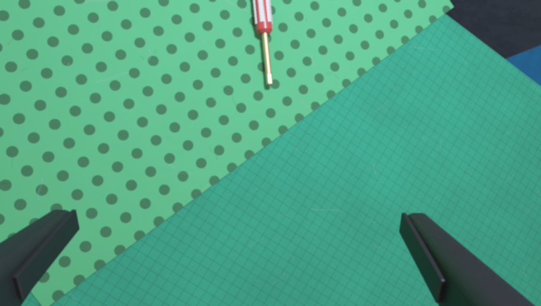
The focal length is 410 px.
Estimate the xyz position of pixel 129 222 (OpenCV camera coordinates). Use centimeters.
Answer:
(-13.7, 6.7, 40.0)

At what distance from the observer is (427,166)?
1.528ft

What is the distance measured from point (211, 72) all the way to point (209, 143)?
0.07 meters

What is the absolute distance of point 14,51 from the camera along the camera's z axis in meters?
0.39

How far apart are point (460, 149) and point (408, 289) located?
17.0 cm

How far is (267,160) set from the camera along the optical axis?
1.416ft

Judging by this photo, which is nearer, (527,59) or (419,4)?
(419,4)

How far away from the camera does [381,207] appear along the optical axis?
0.45 m

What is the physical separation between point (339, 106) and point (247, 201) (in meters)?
0.14

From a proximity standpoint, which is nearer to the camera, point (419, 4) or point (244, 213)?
point (244, 213)

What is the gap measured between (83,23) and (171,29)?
8.5 cm

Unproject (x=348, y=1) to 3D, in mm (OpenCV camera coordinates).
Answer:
(87, -170, 460)

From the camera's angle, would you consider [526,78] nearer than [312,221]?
No

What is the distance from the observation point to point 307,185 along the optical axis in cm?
43.8

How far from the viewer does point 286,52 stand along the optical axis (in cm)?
44.2

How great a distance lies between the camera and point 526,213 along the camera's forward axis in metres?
0.49

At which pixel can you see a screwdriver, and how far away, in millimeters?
[264,30], 424 millimeters

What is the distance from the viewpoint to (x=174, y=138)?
1.356 ft
